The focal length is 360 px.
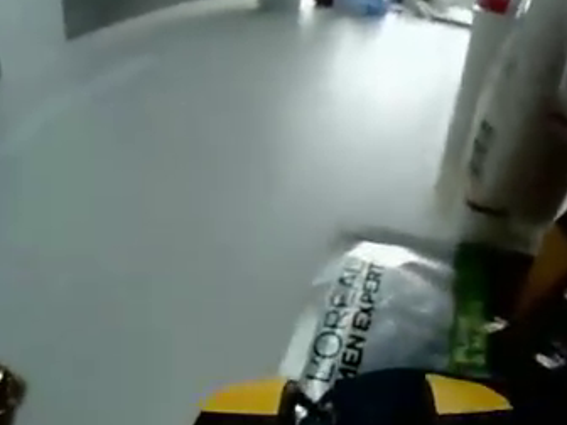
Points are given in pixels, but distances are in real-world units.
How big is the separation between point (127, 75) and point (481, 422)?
527 mm

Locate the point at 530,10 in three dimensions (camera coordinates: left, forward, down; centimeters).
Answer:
(-8.5, 9.2, -7.6)

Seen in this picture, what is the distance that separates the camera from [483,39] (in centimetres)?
14.5

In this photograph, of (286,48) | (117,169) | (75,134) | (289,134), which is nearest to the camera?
(117,169)

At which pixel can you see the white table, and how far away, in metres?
[142, 201], 0.217 metres

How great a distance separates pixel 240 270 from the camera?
17.0cm

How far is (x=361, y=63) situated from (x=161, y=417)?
44.6cm

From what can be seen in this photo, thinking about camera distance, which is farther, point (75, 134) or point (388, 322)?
point (75, 134)

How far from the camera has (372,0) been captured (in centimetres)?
79.3

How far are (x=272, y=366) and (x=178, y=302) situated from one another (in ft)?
0.177

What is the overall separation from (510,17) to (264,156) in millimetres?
180

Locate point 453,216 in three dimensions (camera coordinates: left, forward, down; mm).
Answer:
(-99, 194, 2)

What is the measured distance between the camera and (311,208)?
0.669 ft

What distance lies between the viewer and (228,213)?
203 millimetres

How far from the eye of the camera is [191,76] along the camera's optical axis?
1.337ft

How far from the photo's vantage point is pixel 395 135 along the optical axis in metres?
0.272

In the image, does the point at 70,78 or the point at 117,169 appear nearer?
the point at 117,169

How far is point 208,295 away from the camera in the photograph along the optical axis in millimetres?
159
